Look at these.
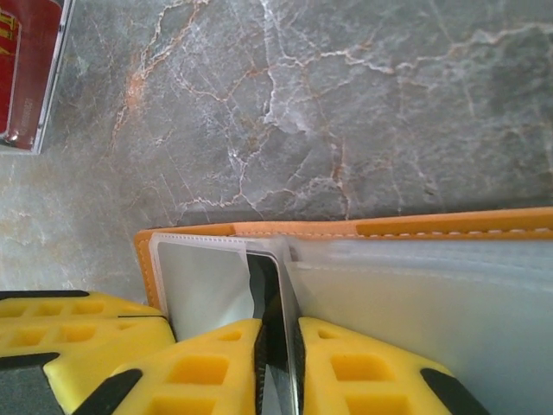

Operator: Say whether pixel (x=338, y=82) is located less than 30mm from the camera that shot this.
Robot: No.
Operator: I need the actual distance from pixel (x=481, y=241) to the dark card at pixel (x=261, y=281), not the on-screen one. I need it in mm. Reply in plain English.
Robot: They're about 54mm apart.
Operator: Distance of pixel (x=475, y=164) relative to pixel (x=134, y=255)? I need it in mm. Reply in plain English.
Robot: 135mm
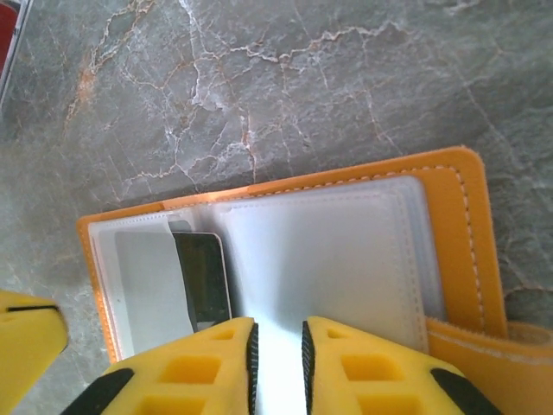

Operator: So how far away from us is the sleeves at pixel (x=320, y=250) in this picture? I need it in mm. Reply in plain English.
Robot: It's 88mm away.
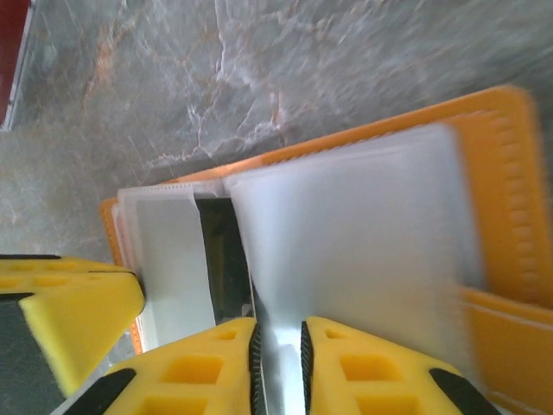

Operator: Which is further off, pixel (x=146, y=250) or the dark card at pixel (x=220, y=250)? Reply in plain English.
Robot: Pixel (x=146, y=250) is further away.
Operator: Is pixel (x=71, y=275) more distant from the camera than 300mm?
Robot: No.
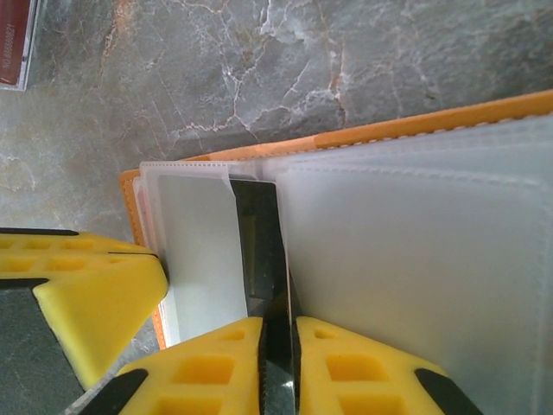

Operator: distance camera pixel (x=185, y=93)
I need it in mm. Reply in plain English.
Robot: Its depth is about 105mm.
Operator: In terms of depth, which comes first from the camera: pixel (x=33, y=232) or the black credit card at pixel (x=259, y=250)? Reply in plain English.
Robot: The closer one is the black credit card at pixel (x=259, y=250).
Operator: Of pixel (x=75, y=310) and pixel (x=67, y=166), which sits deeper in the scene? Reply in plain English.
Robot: Pixel (x=67, y=166) is the farther one.
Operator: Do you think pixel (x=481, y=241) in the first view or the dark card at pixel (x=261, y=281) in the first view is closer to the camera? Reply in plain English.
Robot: Pixel (x=481, y=241) in the first view is closest.
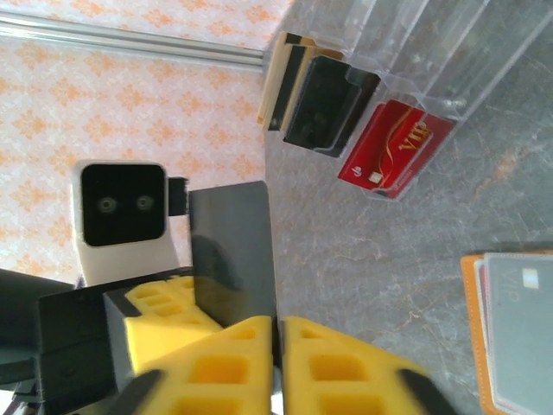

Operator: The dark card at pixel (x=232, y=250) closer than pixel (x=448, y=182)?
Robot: Yes.
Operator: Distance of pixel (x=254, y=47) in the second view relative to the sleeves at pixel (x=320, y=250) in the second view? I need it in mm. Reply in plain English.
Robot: Estimated: 61mm.
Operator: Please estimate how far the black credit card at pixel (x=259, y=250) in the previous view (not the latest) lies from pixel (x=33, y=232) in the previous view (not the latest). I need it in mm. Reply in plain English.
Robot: Just about 93mm.
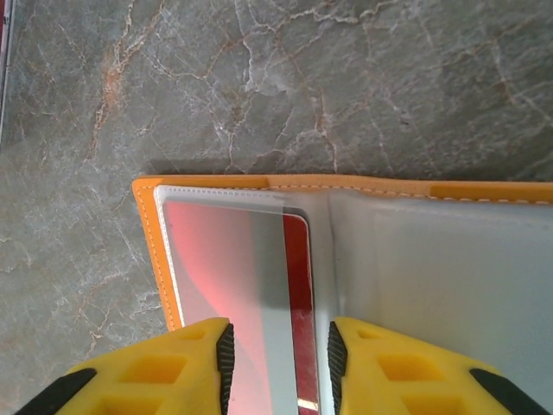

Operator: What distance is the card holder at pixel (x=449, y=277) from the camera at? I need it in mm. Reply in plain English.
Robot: I'd say 72mm.
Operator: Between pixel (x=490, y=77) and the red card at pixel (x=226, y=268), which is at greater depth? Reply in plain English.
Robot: I'd go with the red card at pixel (x=226, y=268).
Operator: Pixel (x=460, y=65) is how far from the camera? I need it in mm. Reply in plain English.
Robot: Maybe 67mm.
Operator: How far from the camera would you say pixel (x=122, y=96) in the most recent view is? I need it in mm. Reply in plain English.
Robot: It's about 121mm away.
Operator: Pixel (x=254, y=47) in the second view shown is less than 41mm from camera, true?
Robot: No.
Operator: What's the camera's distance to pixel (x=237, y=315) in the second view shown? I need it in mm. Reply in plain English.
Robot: I'd estimate 109mm.
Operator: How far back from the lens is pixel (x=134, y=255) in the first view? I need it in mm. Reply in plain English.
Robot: The camera is 148mm from pixel (x=134, y=255) in the first view.
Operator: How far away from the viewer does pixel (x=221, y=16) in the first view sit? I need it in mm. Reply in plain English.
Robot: The camera is 88mm from pixel (x=221, y=16) in the first view.
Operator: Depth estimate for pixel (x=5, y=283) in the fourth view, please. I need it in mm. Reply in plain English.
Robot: The camera is 85mm from pixel (x=5, y=283) in the fourth view.
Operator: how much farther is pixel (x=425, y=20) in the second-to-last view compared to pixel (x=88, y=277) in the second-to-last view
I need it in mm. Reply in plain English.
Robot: 115mm behind.
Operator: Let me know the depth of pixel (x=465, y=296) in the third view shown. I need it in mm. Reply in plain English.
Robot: I'd say 65mm.
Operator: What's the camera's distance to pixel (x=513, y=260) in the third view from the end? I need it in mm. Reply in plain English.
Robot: Around 55mm.
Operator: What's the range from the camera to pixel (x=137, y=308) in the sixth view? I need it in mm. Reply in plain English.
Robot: The depth is 162mm.
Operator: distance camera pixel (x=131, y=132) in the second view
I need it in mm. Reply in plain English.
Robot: Roughly 130mm from the viewpoint.
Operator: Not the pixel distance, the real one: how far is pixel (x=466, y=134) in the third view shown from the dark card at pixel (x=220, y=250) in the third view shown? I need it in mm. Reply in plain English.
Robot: Somewhere around 70mm.
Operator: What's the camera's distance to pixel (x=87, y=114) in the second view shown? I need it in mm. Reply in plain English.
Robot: Roughly 142mm from the viewpoint.
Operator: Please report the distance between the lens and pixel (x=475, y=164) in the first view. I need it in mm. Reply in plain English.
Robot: Close to 61mm.
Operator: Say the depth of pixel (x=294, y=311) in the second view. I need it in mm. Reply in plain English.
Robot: The camera is 96mm from pixel (x=294, y=311) in the second view.
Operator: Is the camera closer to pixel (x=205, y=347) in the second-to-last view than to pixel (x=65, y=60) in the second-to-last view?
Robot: Yes.
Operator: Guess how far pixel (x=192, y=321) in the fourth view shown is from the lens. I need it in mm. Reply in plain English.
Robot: Maybe 121mm.
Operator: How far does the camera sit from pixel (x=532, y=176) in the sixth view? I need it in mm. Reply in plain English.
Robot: Around 66mm.
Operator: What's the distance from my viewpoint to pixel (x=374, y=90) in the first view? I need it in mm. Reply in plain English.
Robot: I'd say 69mm.
